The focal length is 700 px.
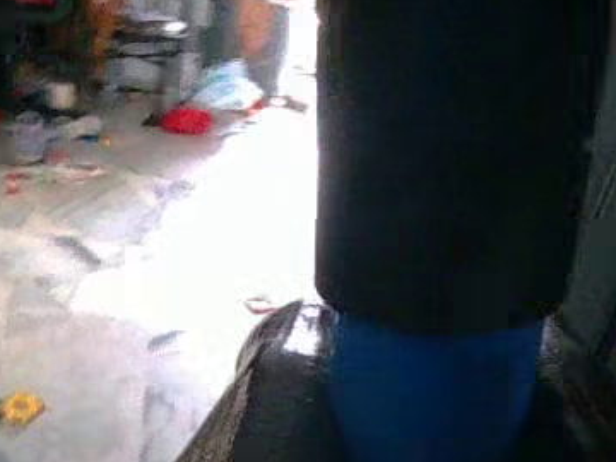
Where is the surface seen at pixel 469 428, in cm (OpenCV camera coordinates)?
(1.5, 1.9, 6.3)

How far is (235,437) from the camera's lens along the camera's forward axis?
62mm

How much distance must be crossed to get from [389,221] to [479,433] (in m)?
0.023

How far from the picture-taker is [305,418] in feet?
0.209

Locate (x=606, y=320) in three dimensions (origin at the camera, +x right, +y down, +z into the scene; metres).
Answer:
(0.264, 0.079, 0.594)

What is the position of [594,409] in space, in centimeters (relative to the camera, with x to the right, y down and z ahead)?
(2.8, 1.7, 6.4)

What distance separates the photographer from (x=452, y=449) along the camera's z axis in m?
0.064

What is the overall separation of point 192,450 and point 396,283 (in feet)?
0.085

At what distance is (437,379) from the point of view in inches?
2.38

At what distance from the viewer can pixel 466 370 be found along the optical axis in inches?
2.38

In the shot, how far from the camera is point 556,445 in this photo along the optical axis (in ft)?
0.206

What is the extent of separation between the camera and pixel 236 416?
0.212ft

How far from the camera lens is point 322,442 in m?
0.063

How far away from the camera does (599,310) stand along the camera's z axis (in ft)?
1.954
